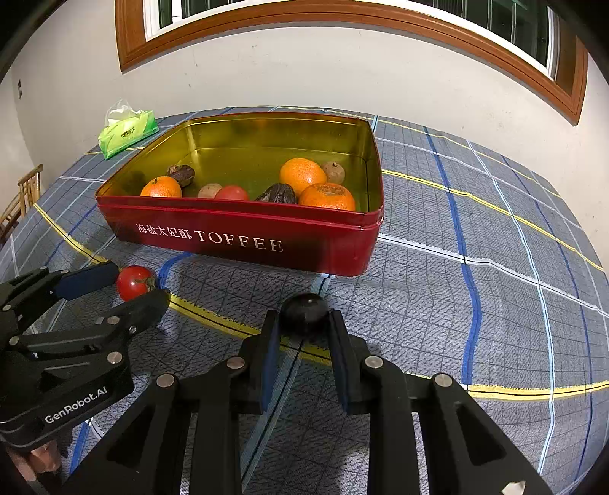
- What width must the gripper clear to close on the dark round fruit at pixel (305, 313), in centimetres?
- around 2.4 cm
- Nearer to camera: the brown fruit at pixel (335, 172), or the dark round fruit at pixel (305, 313)?
- the dark round fruit
- So how far away from us is the red fruit at pixel (136, 281) in this picture, in centimetres?
- around 12.1 cm
